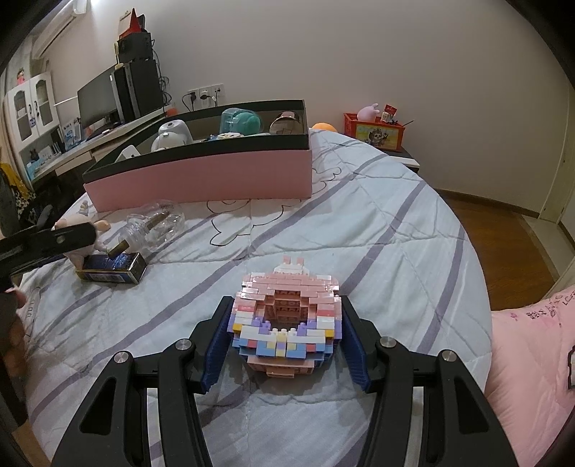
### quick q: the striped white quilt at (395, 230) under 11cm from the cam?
no

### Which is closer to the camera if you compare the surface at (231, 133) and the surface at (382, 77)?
surface at (231, 133)

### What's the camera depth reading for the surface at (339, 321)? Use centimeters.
9.3

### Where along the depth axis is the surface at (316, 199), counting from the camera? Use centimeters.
19.0

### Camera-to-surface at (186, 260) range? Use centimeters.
14.9

